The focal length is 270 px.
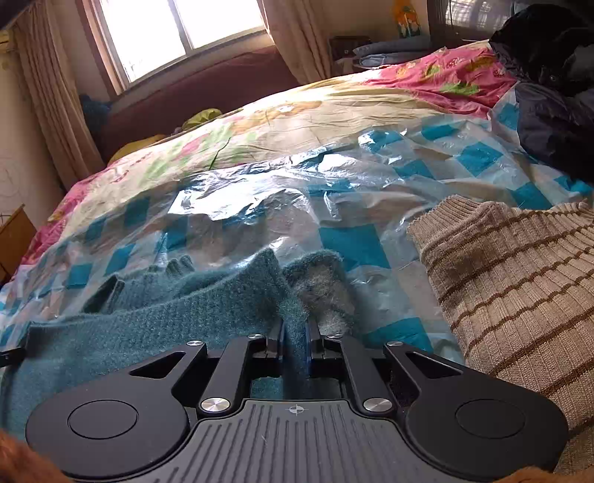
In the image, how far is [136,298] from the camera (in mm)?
254

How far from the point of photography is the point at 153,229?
0.378m

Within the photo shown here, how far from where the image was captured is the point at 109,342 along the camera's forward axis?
172 millimetres

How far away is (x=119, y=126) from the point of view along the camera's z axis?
5.453ft

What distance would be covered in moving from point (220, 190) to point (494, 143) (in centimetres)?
39.8

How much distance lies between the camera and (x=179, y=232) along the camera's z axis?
0.344 metres

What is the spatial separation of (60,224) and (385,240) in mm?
948

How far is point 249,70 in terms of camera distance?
5.157 feet

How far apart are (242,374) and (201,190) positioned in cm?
39.8

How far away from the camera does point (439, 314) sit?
0.584ft

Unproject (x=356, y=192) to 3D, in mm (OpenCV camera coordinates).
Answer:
(64, -70, 296)

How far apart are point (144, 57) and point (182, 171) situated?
2.161 m

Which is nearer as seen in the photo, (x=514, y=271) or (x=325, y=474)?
(x=325, y=474)

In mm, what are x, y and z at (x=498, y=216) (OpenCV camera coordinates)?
(156, -32, 173)

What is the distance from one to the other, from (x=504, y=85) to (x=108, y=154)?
2.478m

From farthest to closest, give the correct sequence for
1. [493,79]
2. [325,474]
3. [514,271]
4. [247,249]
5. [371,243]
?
[493,79], [247,249], [371,243], [514,271], [325,474]

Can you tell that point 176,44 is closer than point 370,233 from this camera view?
No

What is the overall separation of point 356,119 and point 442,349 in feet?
1.604

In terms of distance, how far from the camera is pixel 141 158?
33.36 inches

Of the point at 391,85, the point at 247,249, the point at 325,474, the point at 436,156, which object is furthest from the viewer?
the point at 391,85

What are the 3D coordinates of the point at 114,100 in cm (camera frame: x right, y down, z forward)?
(-150.6, -127.7, 163.4)

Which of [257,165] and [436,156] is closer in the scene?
[436,156]

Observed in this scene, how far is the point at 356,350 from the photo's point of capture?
0.278 feet
